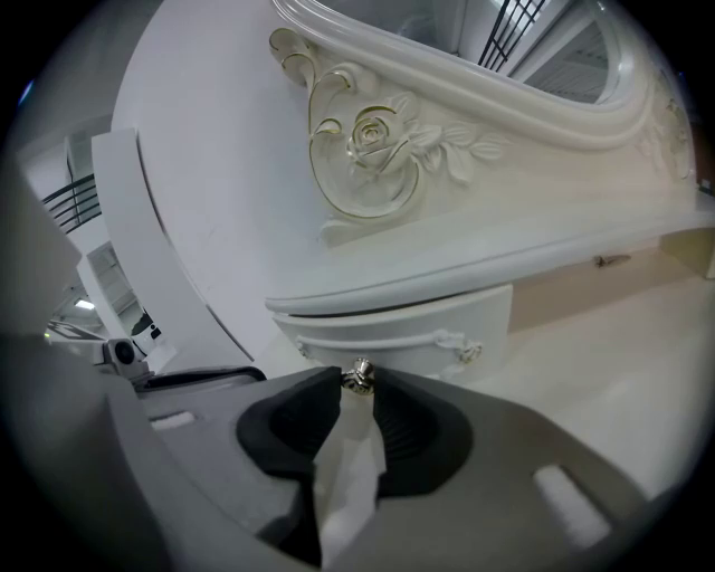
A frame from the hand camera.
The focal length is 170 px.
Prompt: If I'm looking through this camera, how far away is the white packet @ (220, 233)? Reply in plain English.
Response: I can't find the white packet in this picture.

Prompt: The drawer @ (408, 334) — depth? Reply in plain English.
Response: The drawer @ (408, 334) is at a depth of 97 millimetres.

